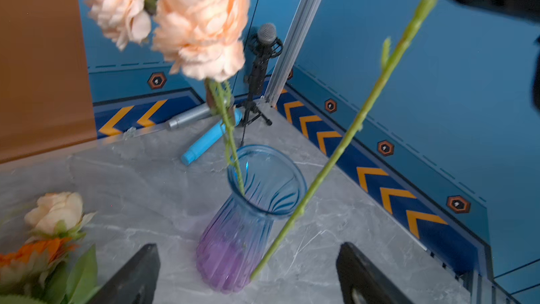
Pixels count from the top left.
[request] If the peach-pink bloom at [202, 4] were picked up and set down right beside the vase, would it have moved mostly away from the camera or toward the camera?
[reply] away from the camera
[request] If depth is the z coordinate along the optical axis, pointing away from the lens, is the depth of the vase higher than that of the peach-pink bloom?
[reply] yes
